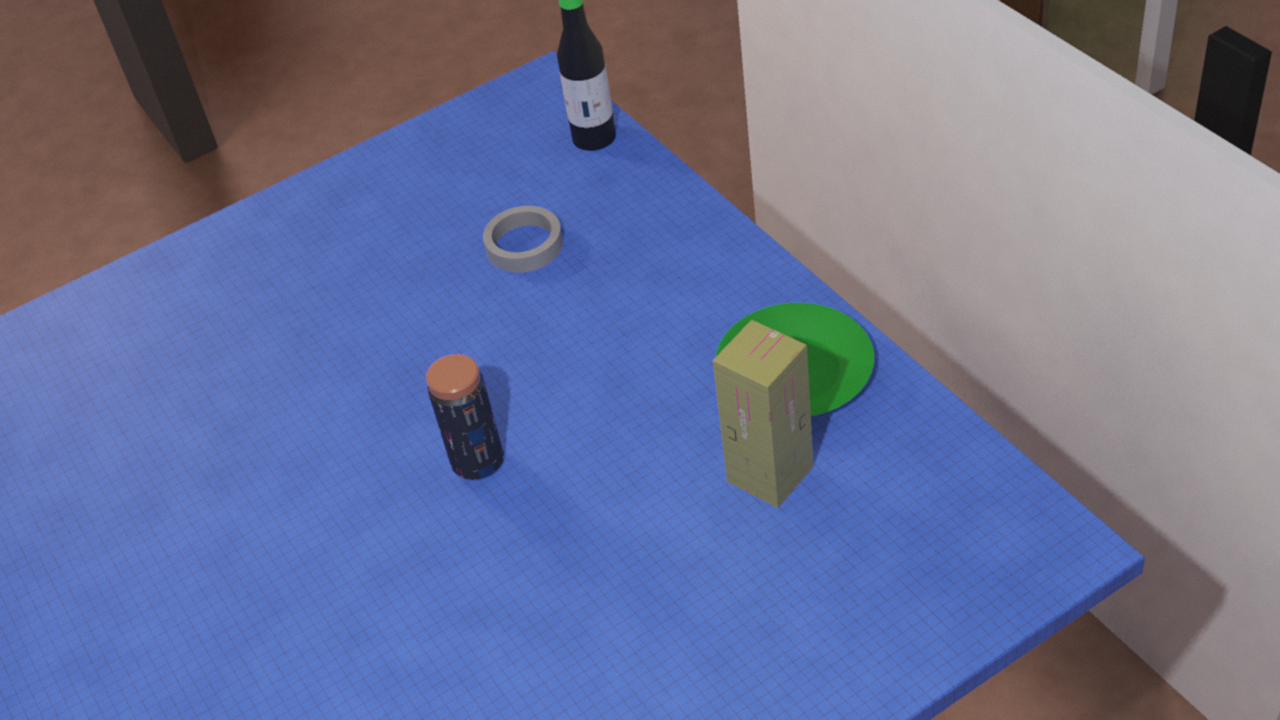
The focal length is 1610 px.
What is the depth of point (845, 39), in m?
2.27
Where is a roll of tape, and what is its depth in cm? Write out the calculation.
Position in the image: (530, 256)
Opposite edges: (485, 246), (560, 231)
Apparent size = sqrt((560 - 485)**2 + (246 - 231)**2) = 76 px
Actual size ~ 9.4 cm
Distance from the camera = focal length * actual size / apparent size = 1610 * 9.4 / 76 = 199.1 cm
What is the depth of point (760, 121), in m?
2.61
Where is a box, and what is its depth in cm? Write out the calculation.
Position in the image: (764, 412)
Opposite edges: (719, 416), (809, 411)
Apparent size = sqrt((809 - 719)**2 + (416 - 411)**2) = 90 px
Actual size ~ 9.3 cm
Distance from the camera = focal length * actual size / apparent size = 1610 * 9.3 / 90 = 166.4 cm
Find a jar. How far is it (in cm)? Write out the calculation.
Position in the image: (464, 416)
Opposite edges: (438, 424), (491, 409)
Apparent size = sqrt((491 - 438)**2 + (424 - 409)**2) = 55 px
Actual size ~ 5.9 cm
Distance from the camera = focal length * actual size / apparent size = 1610 * 5.9 / 55 = 172.7 cm
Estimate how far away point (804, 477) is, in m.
1.73
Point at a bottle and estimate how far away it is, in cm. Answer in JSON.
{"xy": [584, 80], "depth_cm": 206.7}
